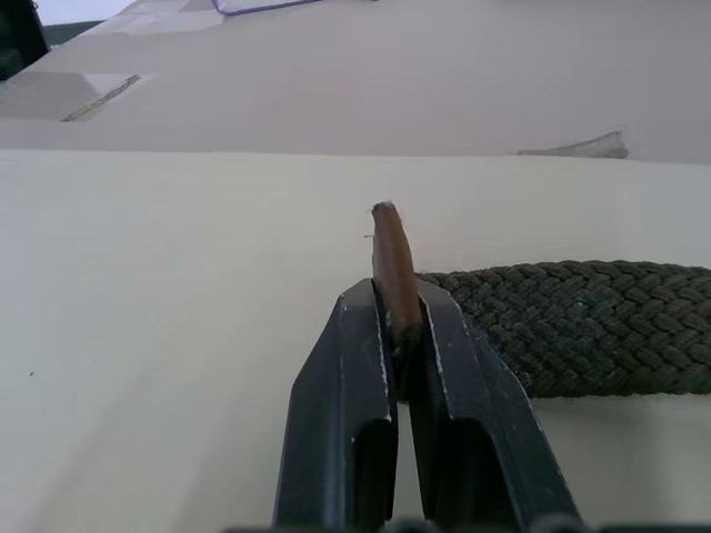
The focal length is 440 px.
| estimated depth of point [522, 307] | 0.10 m |
| closest to lens, point [89, 41] or point [601, 395] | Point [601, 395] |
| range to point [502, 162] | 0.14 m |
| point [560, 258] z-depth | 0.10 m |
| point [560, 349] depth value | 0.10 m |
| depth reading for point [341, 304] | 0.08 m |
